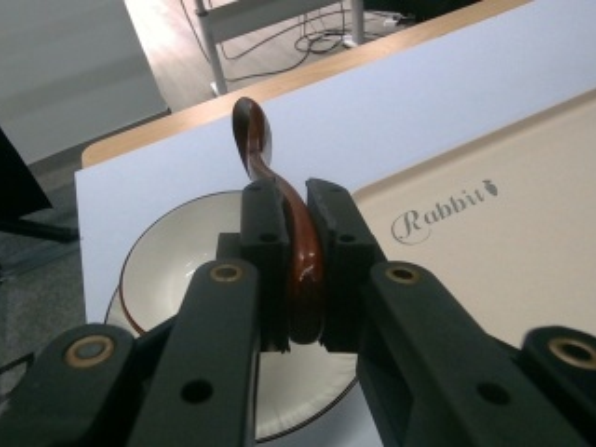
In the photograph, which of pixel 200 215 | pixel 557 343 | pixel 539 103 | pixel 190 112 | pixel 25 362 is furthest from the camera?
pixel 25 362

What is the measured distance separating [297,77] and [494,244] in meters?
0.395

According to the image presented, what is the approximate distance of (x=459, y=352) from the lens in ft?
0.198

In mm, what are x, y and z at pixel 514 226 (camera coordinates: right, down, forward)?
(160, 2, 313)

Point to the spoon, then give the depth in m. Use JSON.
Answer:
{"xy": [298, 244], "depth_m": 0.096}

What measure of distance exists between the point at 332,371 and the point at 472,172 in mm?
221

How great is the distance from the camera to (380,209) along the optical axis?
1.122 ft

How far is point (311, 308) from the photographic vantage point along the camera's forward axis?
90mm

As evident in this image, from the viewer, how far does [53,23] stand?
4.580 ft

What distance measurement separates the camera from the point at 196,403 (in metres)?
0.054

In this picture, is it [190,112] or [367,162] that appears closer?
[367,162]

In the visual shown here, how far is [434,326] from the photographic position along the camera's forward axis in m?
0.065

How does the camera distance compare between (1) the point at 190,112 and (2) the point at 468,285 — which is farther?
(1) the point at 190,112

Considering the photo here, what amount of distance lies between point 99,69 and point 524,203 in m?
1.684

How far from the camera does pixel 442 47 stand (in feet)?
1.793

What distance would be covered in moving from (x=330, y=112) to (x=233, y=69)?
1.925 meters

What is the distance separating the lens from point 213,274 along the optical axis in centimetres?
7.7

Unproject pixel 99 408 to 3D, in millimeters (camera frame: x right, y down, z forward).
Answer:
(-25, 24, 49)
